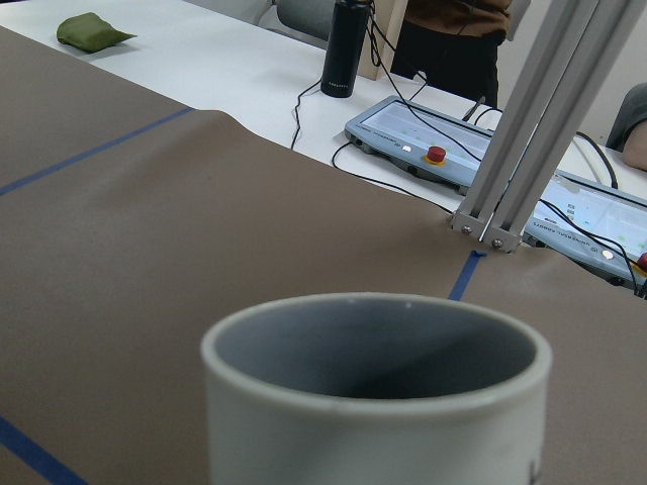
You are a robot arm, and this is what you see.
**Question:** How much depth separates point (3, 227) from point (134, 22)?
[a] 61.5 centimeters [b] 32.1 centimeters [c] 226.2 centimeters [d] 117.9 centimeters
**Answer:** [a] 61.5 centimeters

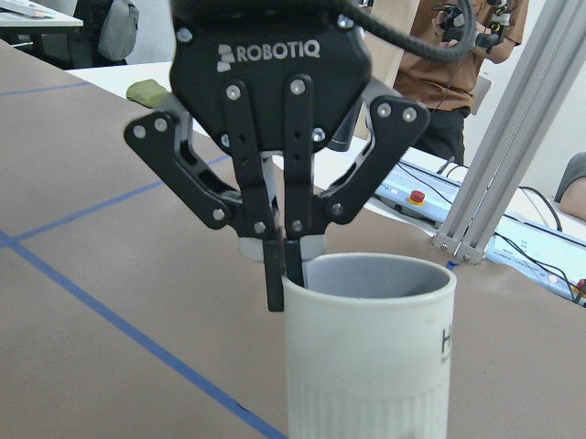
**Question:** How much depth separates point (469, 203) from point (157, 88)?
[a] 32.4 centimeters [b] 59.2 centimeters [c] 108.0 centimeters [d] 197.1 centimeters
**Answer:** [b] 59.2 centimeters

